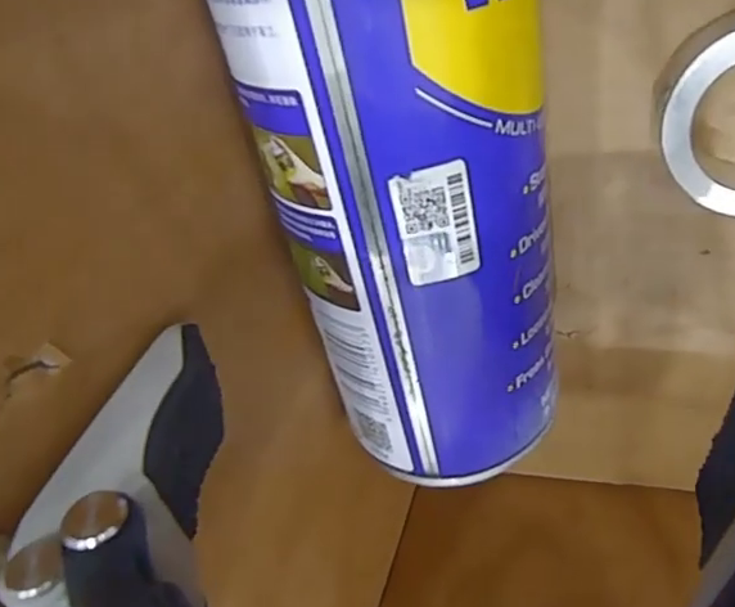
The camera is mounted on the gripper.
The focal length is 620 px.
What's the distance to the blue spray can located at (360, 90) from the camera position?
10.6 cm
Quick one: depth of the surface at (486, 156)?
11.4 cm
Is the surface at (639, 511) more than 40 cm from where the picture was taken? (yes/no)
No
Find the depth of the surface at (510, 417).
15.4 cm
